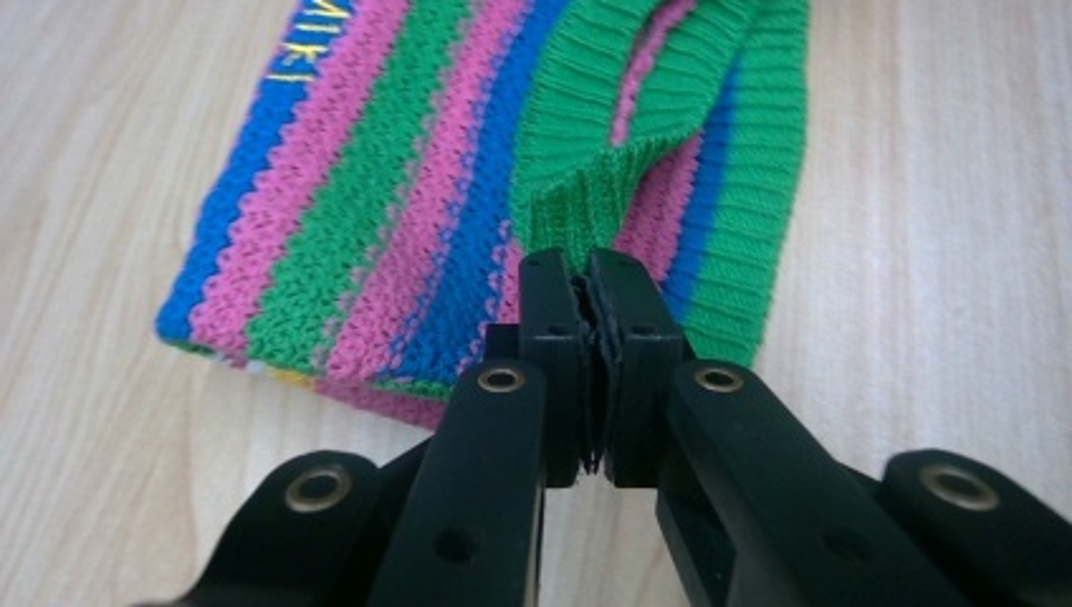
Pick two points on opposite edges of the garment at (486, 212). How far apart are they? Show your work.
True size: about 14.3 cm
Endpoints: (201, 212), (787, 212)
Apparent size = 787 - 201 = 586 px
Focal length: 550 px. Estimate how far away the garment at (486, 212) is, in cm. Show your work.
Distance from the camera = focal length * true size / apparent size = 550 * 14.3 / 586 = 13.4 cm
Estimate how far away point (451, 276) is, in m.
0.121
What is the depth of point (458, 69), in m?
0.148
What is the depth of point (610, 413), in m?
0.083
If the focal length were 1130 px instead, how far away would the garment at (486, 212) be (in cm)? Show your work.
Distance from the camera = focal length * true size / apparent size = 1130 * 14.3 / 586 = 27.6 cm
